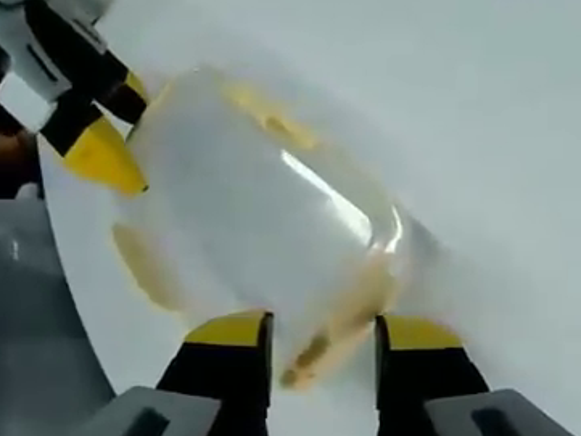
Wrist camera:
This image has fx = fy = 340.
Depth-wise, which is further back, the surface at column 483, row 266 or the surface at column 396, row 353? the surface at column 483, row 266
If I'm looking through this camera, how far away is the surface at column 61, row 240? 0.362 m
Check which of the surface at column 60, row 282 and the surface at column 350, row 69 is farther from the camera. the surface at column 60, row 282
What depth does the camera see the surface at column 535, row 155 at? 0.160 m
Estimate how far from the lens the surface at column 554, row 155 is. 0.154 m
